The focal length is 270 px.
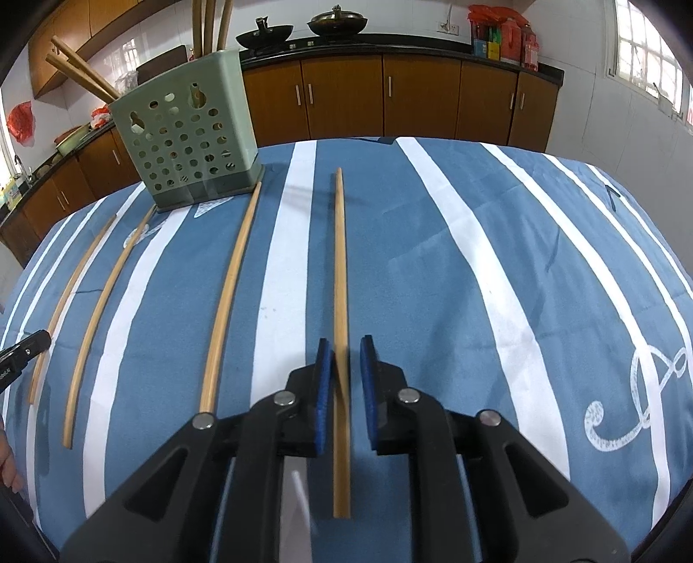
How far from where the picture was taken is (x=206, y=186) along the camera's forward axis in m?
0.232

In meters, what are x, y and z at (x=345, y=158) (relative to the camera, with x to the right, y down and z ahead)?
(0.000, -0.138, 0.275)

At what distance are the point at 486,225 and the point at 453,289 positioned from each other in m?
0.080

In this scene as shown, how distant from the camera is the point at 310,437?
57 mm

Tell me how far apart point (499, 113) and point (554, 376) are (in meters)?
1.637

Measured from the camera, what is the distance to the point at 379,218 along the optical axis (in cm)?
20.0

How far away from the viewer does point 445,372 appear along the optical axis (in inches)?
4.72

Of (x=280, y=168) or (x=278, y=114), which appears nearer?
(x=280, y=168)

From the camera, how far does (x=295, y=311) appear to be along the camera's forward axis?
0.492 ft

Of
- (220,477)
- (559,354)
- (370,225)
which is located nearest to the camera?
(220,477)

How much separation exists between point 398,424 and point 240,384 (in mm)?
92

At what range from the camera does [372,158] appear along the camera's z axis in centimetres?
27.4

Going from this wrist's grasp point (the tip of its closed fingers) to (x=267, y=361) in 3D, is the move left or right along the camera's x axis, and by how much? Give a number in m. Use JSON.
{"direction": "left", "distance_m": 0.042}

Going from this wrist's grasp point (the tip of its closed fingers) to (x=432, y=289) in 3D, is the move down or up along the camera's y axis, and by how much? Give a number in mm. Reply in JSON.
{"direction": "up", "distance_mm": 32}

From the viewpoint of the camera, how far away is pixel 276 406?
2.52 inches

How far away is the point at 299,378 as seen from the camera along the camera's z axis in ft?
0.270

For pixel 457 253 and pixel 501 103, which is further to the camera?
pixel 501 103

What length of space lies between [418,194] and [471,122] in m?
1.420

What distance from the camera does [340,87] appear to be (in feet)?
3.364

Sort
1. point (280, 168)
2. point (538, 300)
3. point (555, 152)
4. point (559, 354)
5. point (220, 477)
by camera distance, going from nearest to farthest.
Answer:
point (220, 477) < point (559, 354) < point (538, 300) < point (280, 168) < point (555, 152)

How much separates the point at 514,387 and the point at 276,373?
0.403 ft

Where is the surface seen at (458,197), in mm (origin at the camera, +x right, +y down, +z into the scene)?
(103, -77, 217)

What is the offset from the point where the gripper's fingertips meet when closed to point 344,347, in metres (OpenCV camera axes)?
(-0.002, -0.004, 0.000)

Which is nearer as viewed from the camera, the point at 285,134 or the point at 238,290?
the point at 238,290

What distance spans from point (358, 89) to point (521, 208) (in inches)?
47.43

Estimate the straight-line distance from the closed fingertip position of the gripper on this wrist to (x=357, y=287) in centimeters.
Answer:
4.5

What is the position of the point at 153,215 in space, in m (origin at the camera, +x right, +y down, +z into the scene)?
(-0.223, -0.079, 0.245)
